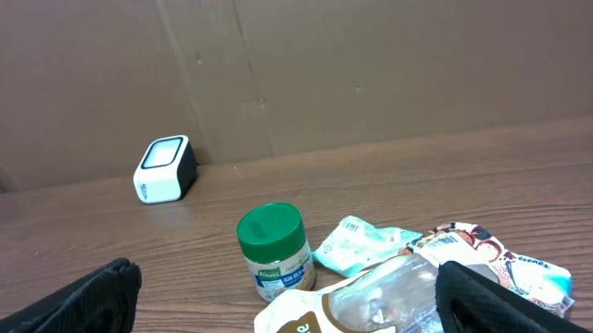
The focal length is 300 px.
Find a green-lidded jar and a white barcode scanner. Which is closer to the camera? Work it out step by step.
Green-lidded jar: at (271, 228), depth: about 28.5 cm
White barcode scanner: at (165, 175), depth: about 54.2 cm
Compare the depths: 28.5 < 54.2
Closer to the camera: green-lidded jar
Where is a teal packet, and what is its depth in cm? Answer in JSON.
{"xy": [359, 244], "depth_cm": 32.9}
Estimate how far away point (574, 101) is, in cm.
52.5
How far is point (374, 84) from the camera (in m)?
0.562
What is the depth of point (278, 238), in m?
0.270
